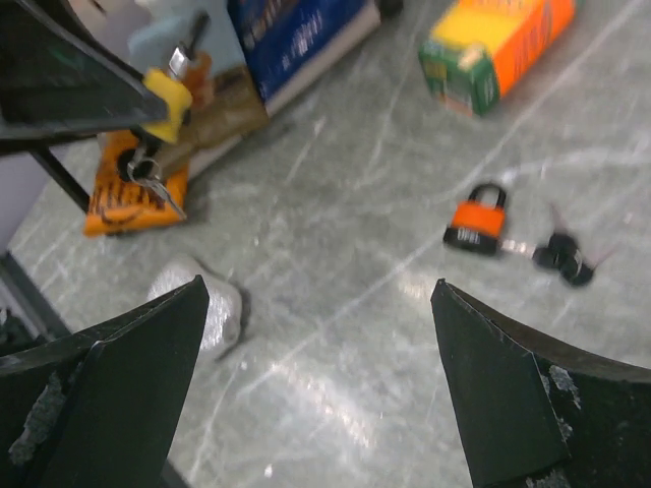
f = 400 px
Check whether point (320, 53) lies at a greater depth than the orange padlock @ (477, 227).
Yes
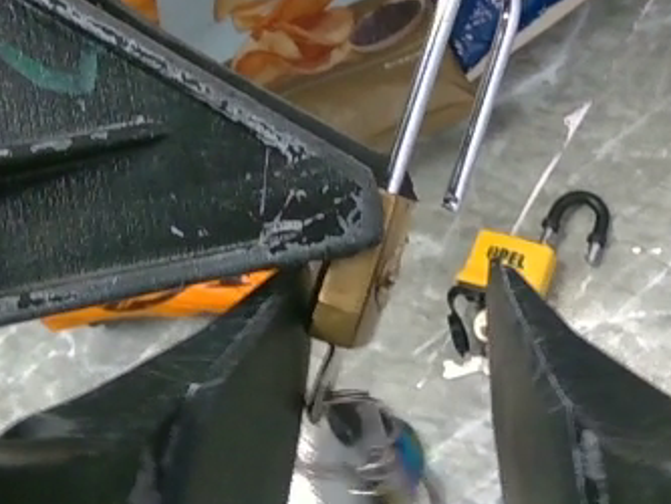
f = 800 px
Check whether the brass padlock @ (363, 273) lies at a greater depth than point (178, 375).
Yes
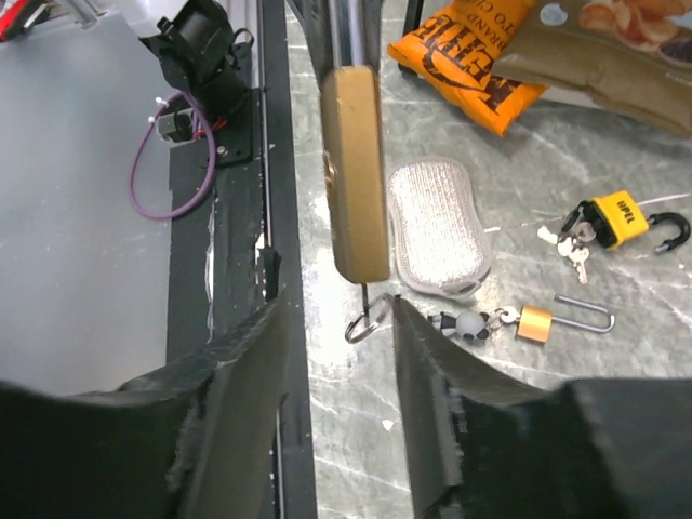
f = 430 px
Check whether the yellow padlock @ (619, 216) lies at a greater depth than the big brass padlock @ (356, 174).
Yes
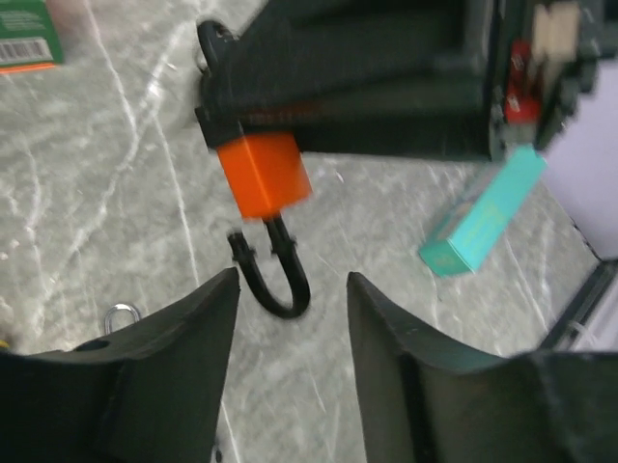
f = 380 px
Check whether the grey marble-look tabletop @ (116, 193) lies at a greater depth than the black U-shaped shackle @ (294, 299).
Yes
